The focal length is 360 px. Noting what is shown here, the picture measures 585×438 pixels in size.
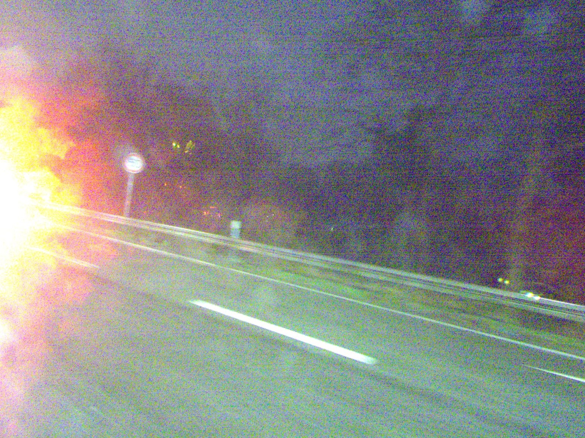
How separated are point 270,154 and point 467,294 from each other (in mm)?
11407

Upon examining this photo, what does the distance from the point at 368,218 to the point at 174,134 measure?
13.6 m

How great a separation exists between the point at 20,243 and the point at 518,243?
1401 cm

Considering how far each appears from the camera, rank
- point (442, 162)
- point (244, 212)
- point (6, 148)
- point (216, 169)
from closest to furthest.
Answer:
point (442, 162)
point (244, 212)
point (216, 169)
point (6, 148)

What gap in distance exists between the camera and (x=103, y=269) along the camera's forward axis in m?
7.77

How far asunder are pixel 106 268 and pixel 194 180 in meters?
14.7

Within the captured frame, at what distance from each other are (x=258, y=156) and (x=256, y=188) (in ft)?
5.20

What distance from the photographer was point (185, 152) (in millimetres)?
22513

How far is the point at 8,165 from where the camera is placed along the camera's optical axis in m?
28.0

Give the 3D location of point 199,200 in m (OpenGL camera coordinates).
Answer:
(-5.18, 0.98, -20.59)

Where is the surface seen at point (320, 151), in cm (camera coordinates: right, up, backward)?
(172, 384, -2144)

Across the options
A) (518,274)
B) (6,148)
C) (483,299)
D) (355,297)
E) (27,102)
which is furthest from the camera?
(27,102)

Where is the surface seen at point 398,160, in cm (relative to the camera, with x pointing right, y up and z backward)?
(490, 260, -1641)

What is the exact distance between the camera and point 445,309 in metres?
7.87

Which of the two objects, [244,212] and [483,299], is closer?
[483,299]

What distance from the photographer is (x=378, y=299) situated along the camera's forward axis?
26.7 feet

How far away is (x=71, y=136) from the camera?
2530 centimetres

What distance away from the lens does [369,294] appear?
8488mm

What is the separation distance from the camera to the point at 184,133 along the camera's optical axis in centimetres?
2286

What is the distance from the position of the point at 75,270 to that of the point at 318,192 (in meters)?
16.5

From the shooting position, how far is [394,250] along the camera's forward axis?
55.3ft

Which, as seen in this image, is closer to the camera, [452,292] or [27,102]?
[452,292]

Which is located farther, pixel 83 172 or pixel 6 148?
pixel 6 148
